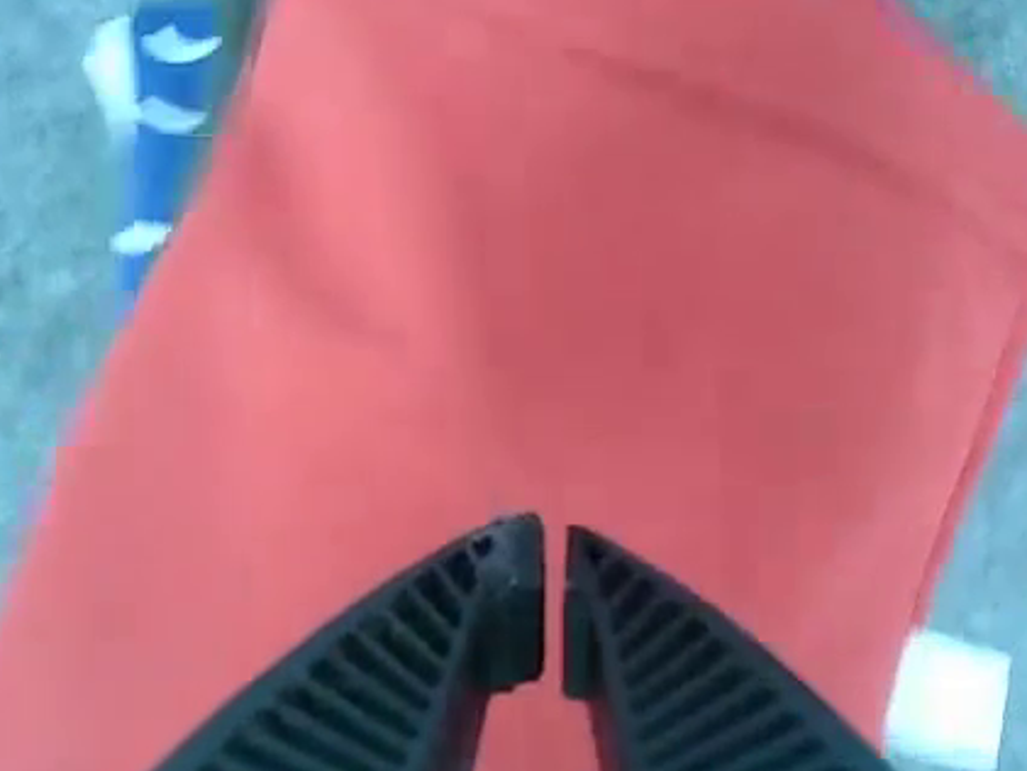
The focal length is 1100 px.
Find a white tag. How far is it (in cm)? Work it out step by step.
Position in the image: (952, 684)
Edges: (936, 761), (966, 643)
Size in the image = sqrt((966 - 936)**2 + (761 - 643)**2) = 122 px
Real size ~ 3.1 cm
Depth = focal length * real size / size in the image = 1100 * 3.1 / 122 = 28.0 cm
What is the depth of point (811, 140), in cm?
24.0
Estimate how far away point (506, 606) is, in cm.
11.9
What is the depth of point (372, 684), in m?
0.101
